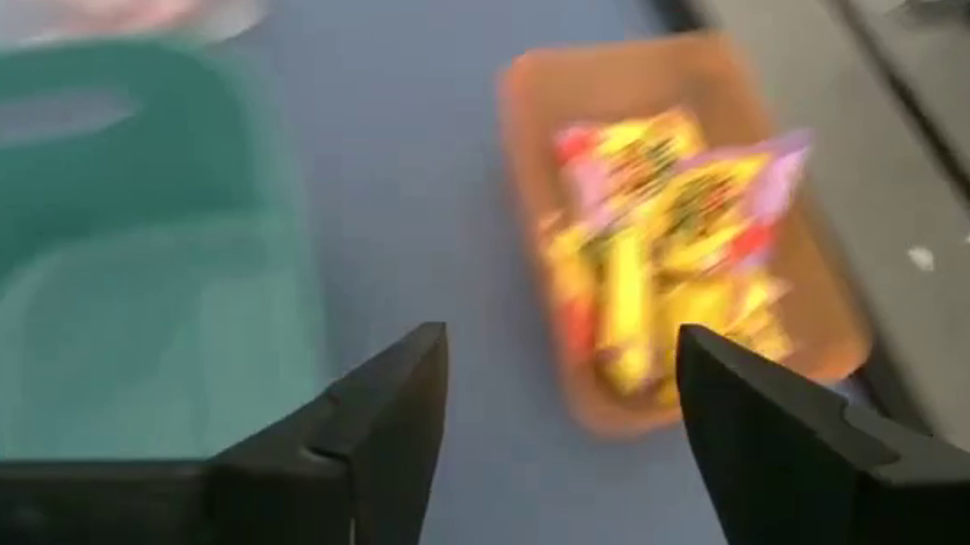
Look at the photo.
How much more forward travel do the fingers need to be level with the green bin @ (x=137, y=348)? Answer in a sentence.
The forward offset of the green bin @ (x=137, y=348) from the gripper's fingertips along the gripper's axis is 13.9 cm.
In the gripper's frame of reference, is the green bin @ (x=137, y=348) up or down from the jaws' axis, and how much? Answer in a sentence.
The gripper's vertical error to the green bin @ (x=137, y=348), expressed in its own frame, is 8.5 cm down.
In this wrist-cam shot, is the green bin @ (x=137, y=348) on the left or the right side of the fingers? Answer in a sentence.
With the gripper as reference, the green bin @ (x=137, y=348) sits to the left.
